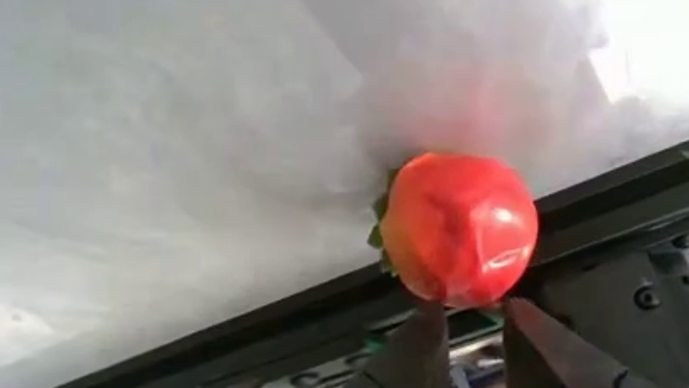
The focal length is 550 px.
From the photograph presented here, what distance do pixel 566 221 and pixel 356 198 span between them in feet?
0.191

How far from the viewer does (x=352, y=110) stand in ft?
0.335

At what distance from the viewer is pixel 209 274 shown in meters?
0.151

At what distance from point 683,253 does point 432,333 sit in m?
0.101

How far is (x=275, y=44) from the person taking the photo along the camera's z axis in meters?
0.086

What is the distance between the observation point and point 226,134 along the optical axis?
0.337 ft

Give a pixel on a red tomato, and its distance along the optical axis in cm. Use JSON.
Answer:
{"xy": [457, 230], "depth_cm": 10.1}

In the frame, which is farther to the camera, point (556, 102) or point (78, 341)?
point (78, 341)

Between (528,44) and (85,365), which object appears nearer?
(528,44)

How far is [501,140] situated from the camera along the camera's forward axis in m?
0.118

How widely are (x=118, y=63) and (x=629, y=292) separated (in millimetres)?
114

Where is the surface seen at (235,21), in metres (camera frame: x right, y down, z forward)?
(-0.015, -0.024, 0.082)

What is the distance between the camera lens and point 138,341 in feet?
0.607

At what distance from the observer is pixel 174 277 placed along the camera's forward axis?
14.9cm

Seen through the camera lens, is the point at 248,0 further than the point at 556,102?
No

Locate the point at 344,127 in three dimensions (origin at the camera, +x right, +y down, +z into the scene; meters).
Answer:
(0.000, -0.012, 0.106)

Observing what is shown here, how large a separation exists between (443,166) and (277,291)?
0.081m

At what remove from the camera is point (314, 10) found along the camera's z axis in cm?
8.2
